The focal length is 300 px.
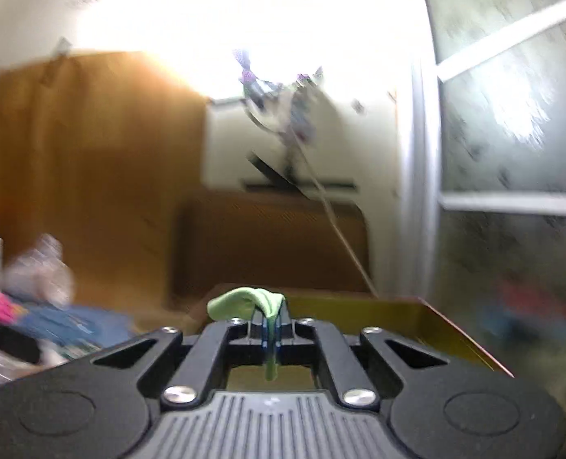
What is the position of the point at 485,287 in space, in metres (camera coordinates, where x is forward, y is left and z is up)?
(0.380, -0.310, -0.087)

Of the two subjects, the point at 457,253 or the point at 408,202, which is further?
the point at 408,202

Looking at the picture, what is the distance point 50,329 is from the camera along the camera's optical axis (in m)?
0.328

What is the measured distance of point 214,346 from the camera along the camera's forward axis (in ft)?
0.251

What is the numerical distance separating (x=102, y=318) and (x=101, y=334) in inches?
2.80

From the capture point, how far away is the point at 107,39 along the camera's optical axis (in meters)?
0.469

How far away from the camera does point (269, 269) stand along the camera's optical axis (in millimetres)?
508

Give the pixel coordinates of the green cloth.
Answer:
(245, 300)

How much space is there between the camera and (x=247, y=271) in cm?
50.6

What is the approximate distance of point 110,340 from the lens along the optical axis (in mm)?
343

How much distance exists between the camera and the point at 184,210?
51.5 cm

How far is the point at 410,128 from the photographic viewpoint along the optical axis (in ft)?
1.762

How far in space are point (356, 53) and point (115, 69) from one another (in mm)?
498

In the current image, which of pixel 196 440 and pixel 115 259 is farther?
pixel 115 259

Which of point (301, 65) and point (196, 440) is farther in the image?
point (301, 65)

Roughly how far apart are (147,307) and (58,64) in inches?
22.48

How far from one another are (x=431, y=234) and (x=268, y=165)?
33.2cm

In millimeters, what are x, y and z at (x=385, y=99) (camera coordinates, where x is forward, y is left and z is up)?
(559, -214, 268)
